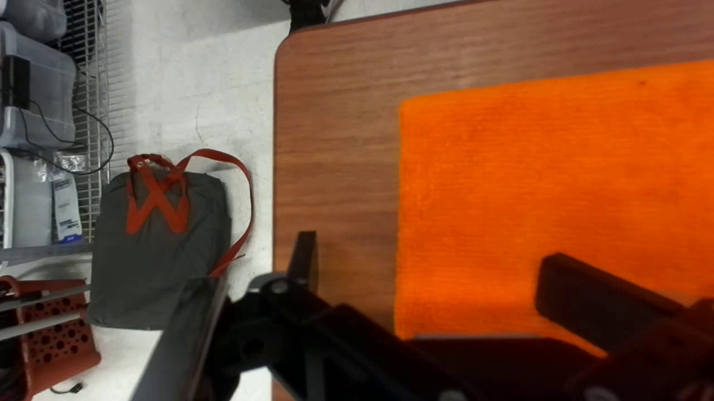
(1) As seen in the photo, which lies farther from the camera: the point at (392, 117) or the point at (693, 223)?
(a) the point at (693, 223)
(b) the point at (392, 117)
Solution: (b) the point at (392, 117)
(2) What distance separates the point at (680, 207) from the camera?
(a) 5.1 inches
(b) 9.7 inches
(c) 1.4 inches
(d) 2.7 inches
Solution: (a) 5.1 inches
(3) The point at (221, 210) is how far from the camera?
(a) 57.3 inches
(b) 38.5 inches
Solution: (b) 38.5 inches
(4) Need depth of the point at (696, 207) from the camera.
(a) 8.0 inches
(b) 3.2 inches
(c) 5.1 inches
Solution: (c) 5.1 inches
(5) Between the point at (119, 139) and the point at (610, 133), which is further from where the shot was taken?
(a) the point at (119, 139)
(b) the point at (610, 133)
Solution: (a) the point at (119, 139)
